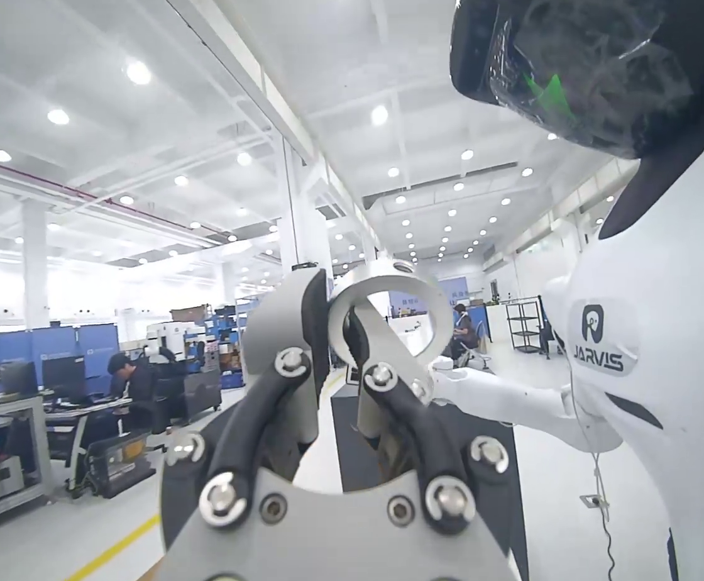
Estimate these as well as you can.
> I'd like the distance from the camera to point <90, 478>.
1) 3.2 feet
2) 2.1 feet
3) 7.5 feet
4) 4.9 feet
3)
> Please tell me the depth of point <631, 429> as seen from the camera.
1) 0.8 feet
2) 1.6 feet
1)
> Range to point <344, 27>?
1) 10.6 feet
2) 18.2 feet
1)
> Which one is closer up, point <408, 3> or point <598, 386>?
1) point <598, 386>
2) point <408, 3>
1)
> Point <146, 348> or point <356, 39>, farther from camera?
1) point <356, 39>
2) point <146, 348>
2)
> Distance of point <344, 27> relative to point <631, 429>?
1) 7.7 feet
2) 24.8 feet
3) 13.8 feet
3)
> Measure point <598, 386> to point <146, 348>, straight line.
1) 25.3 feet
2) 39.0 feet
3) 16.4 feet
3)
